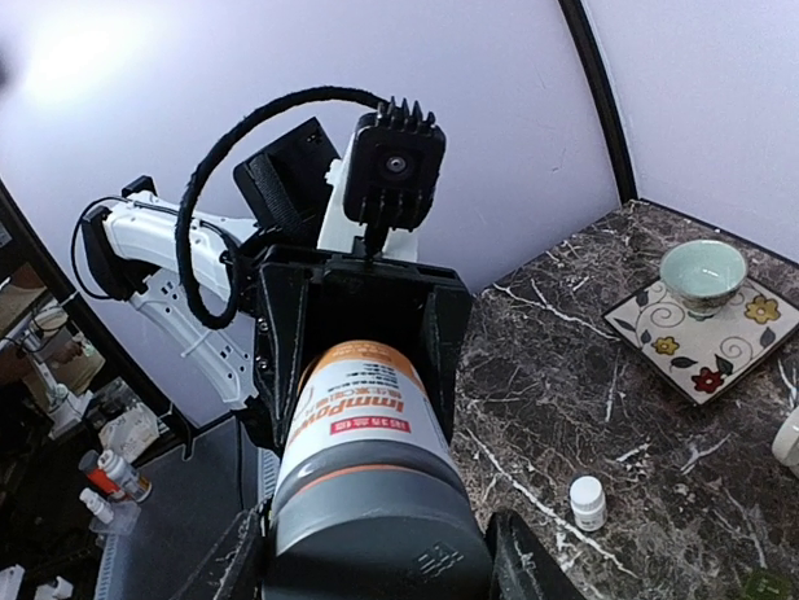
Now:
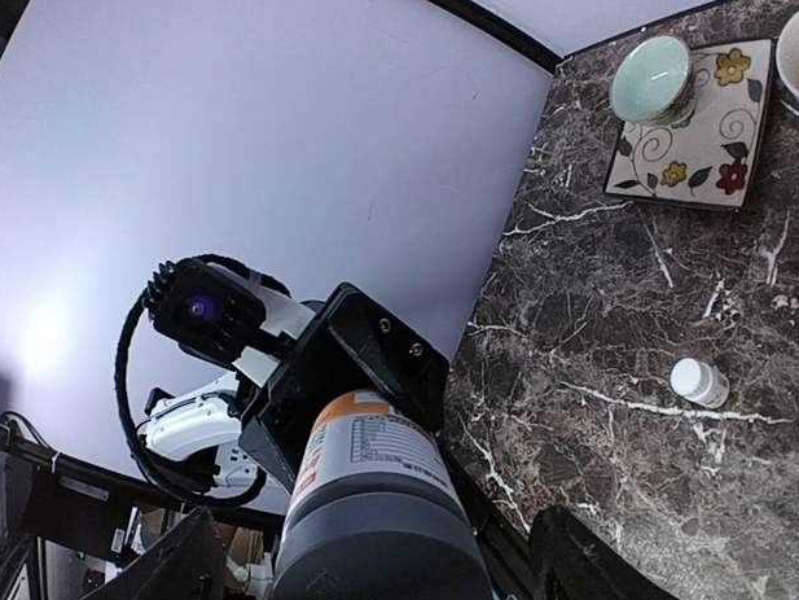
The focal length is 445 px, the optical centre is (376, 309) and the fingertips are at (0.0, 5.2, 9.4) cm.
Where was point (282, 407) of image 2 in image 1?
[325, 287]
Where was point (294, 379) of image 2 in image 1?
[359, 284]
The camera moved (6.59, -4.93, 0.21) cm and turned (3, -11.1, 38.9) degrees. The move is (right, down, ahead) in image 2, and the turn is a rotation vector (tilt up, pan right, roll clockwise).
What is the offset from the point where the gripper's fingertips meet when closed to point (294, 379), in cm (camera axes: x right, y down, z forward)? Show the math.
Same point in image 1: (359, 284)
Lens distortion: small
With the camera's turn undone = (359, 284) rotated by (-3, 11.1, -38.9) degrees = (435, 293)
Disparity in x = 435 - 294 = 141 px
Pixels from centre = 435 - 376 = 59 px
Depth = (focal length * move right - pixels from centre * move ahead) / disparity = (445 * 6.59 - 59 * 0.21) / 141 = (2932.55 - 12.39) / 141 = 2920.16 / 141 = 20.7 cm
Right of the camera = (x - centre x) * depth / focal length = (294 - 376) * 20.7 / 445 = -3.8 cm
Down from the camera = (y - centre y) * depth / focal length = (379 - 309) * 20.7 / 445 = 3.3 cm
Offset = (right, down, depth) - fingertips = (-3.8, 3.3, 20.7) - (0.0, 5.2, 9.4) = (-3.8, -1.9, 11.3) cm
Would the fingertips close on that exact spot? no
